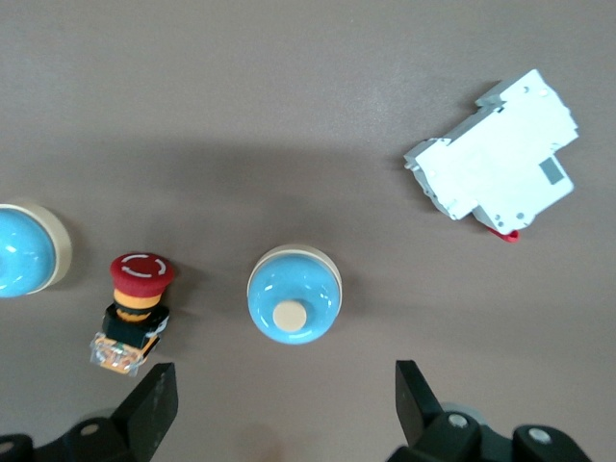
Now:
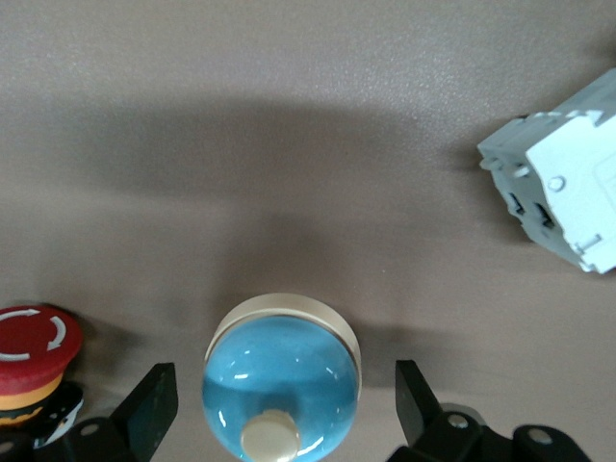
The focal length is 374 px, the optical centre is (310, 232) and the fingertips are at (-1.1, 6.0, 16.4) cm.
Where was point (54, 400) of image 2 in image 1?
[156, 311]
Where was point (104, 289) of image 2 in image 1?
[186, 244]
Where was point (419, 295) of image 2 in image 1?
[375, 244]
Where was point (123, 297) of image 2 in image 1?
[197, 249]
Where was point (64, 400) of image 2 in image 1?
[160, 312]
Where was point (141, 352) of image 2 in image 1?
[206, 283]
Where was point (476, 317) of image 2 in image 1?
[409, 257]
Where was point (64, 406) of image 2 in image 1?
[160, 316]
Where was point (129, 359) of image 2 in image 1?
[198, 289]
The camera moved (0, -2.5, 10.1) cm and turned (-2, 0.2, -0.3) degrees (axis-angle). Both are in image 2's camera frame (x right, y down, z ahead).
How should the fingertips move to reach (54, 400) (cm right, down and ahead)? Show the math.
In image 1: (156, 311)
Lens distortion: small
With the camera's turn undone = (156, 311) rotated by (2, -0.2, 0.3) degrees = (155, 297)
Disparity in y = 297 − 400 = -103 px
Pixels from centre = 297 − 232 = 65 px
Depth = (focal length × move down − pixels from centre × move ahead) ÷ disparity = (374 × (-2.5) − 65 × 10.1) ÷ (-103) = (-935 − 656.5) ÷ (-103) = -1591.5 ÷ (-103) = 15.5 cm
Right of the camera ≈ -10.8 cm
Down from the camera ≈ 7.0 cm
Offset = (right, down, depth) − fingertips = (-10.8, 7.0, 15.5) − (-1.1, 6.0, 16.4) = (-9.7, 1.0, -0.9) cm
If I closed now, would that point be between the fingertips? no
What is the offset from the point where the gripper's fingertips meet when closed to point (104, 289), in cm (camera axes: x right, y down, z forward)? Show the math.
In image 1: (186, 244)
Lens distortion: small
With the camera's turn undone = (186, 244) rotated by (2, -0.2, 0.3) degrees = (185, 230)
Disparity in x = 185 − 104 = 81 px
Pixels from centre = 185 − 310 = -125 px
Depth = (focal length × move right − pixels from centre × move ahead) ÷ disparity = (374 × 0 − (-125) × 10.1) ÷ 81 = (0 − (-1262.5)) ÷ 81 = 1262.5 ÷ 81 = 15.6 cm
Right of the camera = (x − centre x) × depth ÷ focal length = (104 − 310) × 15.6 ÷ 374 = -8.6 cm
Down from the camera = (y − centre y) × depth ÷ focal length = (289 − 232) × 15.6 ÷ 374 = 2.4 cm
Offset = (right, down, depth) − fingertips = (-8.6, 2.4, 15.6) − (-1.1, 6.0, 16.4) = (-7.5, -3.6, -0.8) cm
If I closed now, would that point be between the fingertips? no
